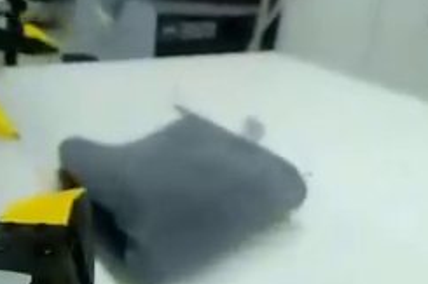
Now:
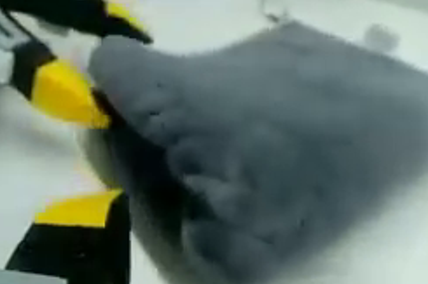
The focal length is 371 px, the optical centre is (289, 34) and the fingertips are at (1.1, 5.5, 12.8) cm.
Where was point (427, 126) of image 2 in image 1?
[267, 196]
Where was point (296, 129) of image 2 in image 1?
[184, 195]
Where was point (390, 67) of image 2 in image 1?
[252, 152]
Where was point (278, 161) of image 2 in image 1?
[173, 215]
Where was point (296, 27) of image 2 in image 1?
[193, 118]
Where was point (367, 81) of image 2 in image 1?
[234, 163]
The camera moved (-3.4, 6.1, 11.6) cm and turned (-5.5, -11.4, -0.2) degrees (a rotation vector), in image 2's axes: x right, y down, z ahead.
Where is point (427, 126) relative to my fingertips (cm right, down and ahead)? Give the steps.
Same point in image 1: (267, 196)
Lens distortion: too large to triangulate
Depth ≈ 19.2 cm
Right of the camera ≈ 7.6 cm
Down from the camera ≈ 5.1 cm
From the fingertips = (right, down, depth) − fingertips = (7.6, 5.1, 19.2) − (1.1, 5.5, 12.8) = (6.5, -0.4, 6.4) cm
Between the fingers? no
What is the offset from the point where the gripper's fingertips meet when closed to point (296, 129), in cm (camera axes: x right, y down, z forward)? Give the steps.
Same point in image 1: (184, 195)
Lens distortion: too large to triangulate
Depth ≈ 14.8 cm
Right of the camera = (x − centre x) × depth ÷ focal length = (296 − 289) × 14.8 ÷ 371 = 0.3 cm
Down from the camera = (y − centre y) × depth ÷ focal length = (129 − 34) × 14.8 ÷ 371 = 3.8 cm
From the fingertips = (right, down, depth) − fingertips = (0.3, 3.8, 14.8) − (1.1, 5.5, 12.8) = (-0.8, -1.7, 2.0) cm
Between the fingers? no
